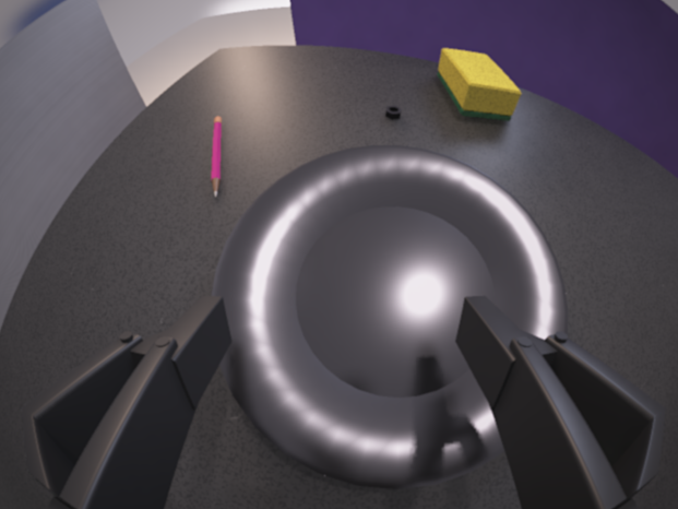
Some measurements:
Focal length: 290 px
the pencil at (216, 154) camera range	20.5 centimeters
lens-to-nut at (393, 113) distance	21.9 centimeters
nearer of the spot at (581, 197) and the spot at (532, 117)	The spot at (581, 197)
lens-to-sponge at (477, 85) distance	19.7 centimeters
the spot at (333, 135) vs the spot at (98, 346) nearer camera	The spot at (98, 346)
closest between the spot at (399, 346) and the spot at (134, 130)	The spot at (399, 346)
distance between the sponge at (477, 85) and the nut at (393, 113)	8.1 centimeters
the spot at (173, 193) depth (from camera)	19.8 centimeters
